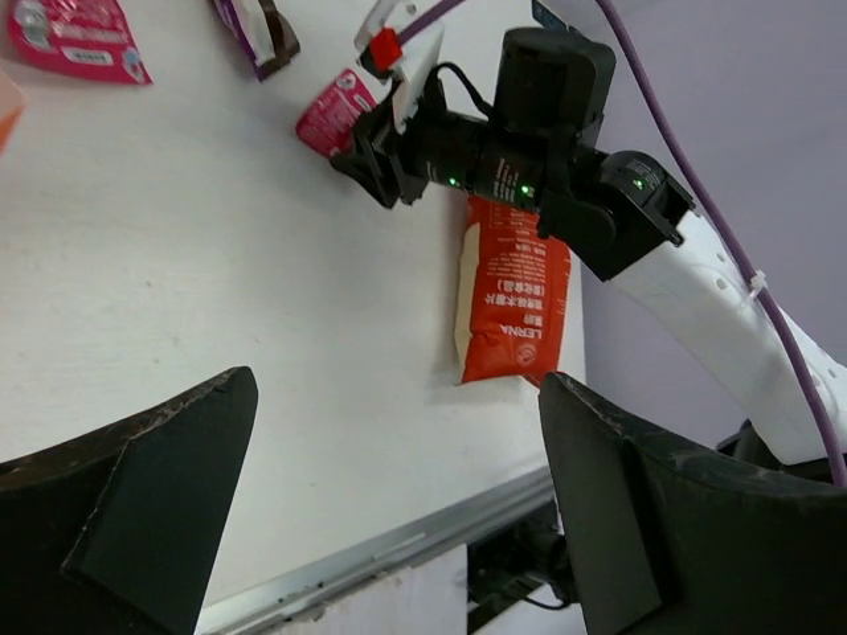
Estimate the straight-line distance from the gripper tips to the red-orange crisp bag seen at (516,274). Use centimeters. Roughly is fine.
44
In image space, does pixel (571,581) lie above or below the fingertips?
below
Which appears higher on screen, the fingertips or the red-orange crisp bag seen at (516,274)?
the red-orange crisp bag seen at (516,274)
